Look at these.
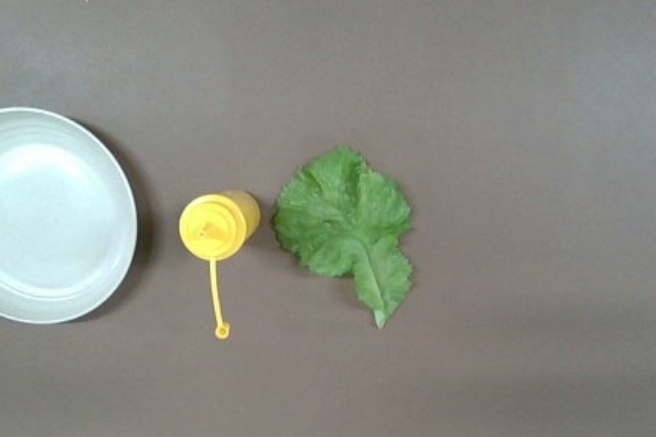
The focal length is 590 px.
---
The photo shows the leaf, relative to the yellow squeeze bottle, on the right.
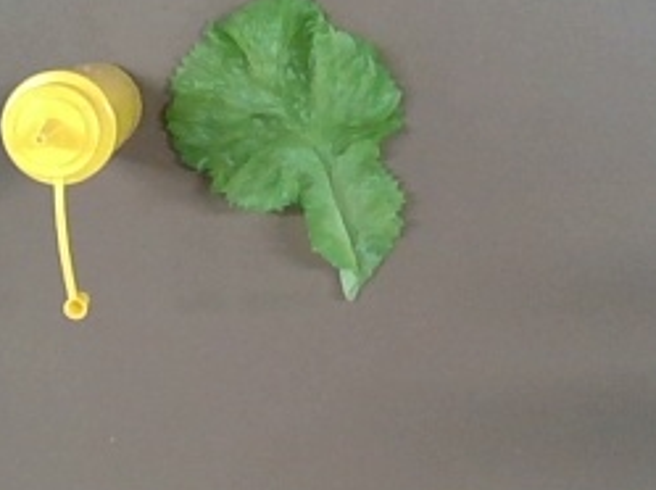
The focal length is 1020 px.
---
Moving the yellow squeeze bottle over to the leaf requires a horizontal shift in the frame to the right.
